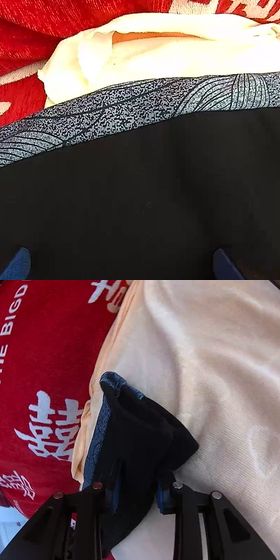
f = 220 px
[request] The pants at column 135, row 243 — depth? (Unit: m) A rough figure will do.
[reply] 0.11 meters
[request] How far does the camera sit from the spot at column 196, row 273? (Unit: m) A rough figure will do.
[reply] 0.10 meters
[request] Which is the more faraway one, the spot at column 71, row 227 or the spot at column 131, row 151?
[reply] The spot at column 131, row 151
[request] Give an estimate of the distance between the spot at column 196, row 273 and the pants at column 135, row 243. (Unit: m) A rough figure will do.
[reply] 0.04 meters
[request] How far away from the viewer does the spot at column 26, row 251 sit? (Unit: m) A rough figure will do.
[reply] 0.09 meters
